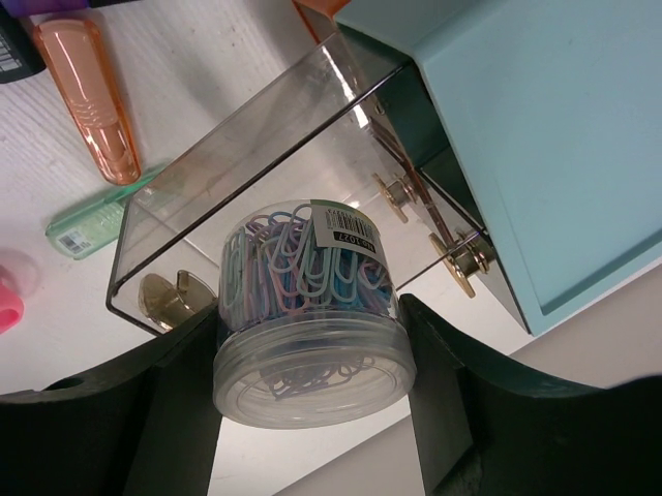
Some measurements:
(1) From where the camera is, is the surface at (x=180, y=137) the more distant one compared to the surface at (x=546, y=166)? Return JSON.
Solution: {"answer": true}
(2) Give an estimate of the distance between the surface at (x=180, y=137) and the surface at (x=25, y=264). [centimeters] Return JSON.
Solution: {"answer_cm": 12.7}
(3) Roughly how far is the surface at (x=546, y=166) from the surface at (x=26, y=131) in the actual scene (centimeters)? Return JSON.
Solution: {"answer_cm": 24.7}
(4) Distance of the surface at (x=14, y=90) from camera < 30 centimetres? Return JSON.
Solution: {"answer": true}
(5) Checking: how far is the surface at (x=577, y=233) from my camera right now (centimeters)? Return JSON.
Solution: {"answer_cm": 16.9}
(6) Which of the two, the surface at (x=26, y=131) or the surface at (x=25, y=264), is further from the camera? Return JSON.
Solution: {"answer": "surface at (x=25, y=264)"}
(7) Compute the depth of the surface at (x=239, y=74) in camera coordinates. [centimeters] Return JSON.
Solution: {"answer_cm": 22.7}
